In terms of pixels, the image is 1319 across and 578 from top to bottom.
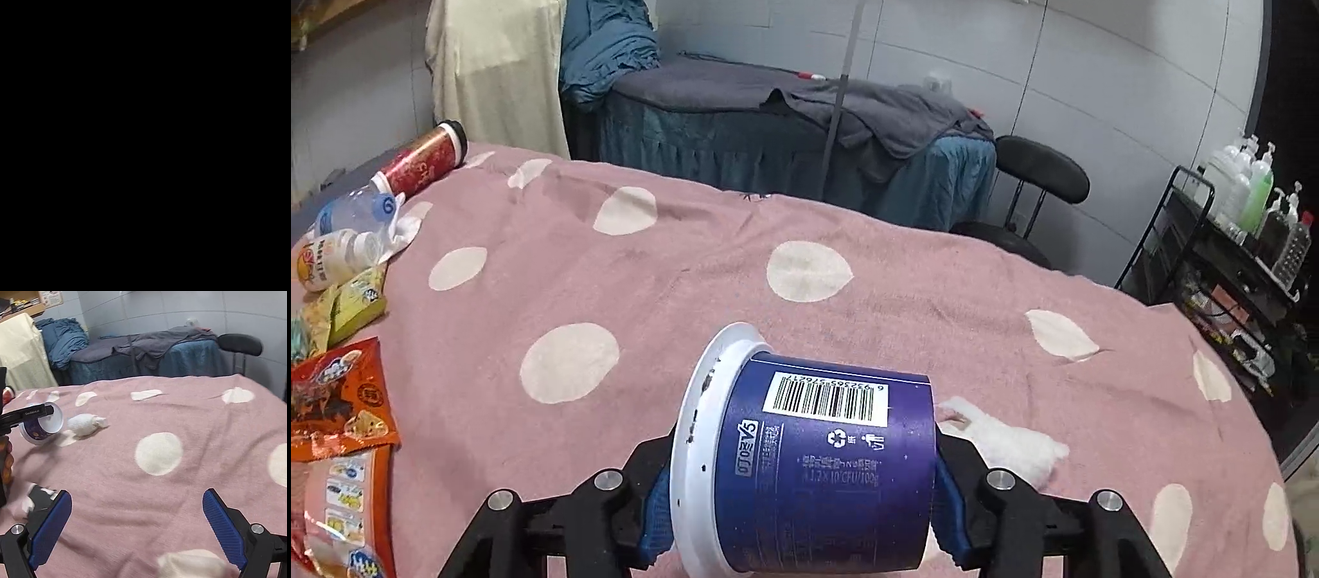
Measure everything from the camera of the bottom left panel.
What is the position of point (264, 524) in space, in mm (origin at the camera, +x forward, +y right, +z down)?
(145, 129, 92)

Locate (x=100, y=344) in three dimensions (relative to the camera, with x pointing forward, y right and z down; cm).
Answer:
(161.0, -41.5, -88.8)

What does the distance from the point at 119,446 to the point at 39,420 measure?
146 mm

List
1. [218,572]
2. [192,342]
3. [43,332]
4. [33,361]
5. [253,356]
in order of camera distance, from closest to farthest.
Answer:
1. [218,572]
2. [192,342]
3. [253,356]
4. [33,361]
5. [43,332]

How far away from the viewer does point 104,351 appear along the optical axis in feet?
3.950

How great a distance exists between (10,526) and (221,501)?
0.266 meters

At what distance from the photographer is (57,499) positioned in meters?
0.093

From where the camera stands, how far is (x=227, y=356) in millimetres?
1099

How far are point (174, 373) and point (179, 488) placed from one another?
2.509 feet

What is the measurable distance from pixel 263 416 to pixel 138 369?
0.768 meters

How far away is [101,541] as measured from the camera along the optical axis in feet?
0.497

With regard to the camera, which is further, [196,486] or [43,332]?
[43,332]

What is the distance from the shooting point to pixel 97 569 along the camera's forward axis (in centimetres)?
13.0

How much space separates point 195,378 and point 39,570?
0.465 metres

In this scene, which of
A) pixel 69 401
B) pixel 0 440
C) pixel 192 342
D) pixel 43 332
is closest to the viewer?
pixel 0 440

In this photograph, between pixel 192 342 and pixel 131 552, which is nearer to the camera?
pixel 131 552

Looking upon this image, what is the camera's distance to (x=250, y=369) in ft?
3.514

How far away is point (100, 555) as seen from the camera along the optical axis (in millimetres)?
139

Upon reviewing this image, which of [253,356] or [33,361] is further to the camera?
[33,361]

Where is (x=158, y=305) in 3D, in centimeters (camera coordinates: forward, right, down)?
(136.3, 14.3, -117.2)

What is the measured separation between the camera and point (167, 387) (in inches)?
15.99

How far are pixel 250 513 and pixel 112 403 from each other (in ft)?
1.134

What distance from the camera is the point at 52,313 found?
2.094 metres
